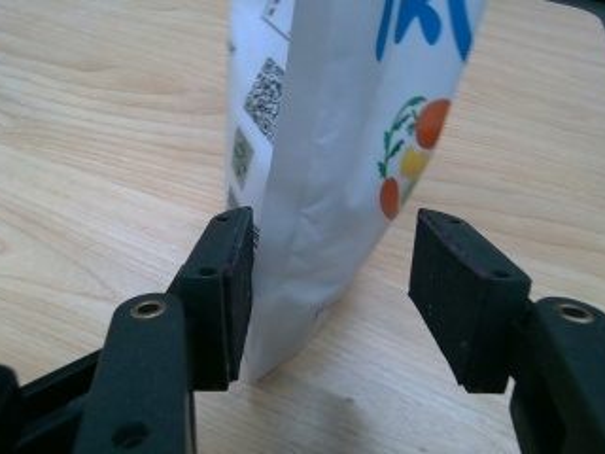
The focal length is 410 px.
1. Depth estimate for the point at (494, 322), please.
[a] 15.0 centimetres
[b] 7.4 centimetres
b
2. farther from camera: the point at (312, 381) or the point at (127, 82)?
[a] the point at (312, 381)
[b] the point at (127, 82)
b
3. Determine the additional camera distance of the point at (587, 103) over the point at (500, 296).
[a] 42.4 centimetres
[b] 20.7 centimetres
b
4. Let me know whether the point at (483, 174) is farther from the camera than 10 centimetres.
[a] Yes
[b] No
a
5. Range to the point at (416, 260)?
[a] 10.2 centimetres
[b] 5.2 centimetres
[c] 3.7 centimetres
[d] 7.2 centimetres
a
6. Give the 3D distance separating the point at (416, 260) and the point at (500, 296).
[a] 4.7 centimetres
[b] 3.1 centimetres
b
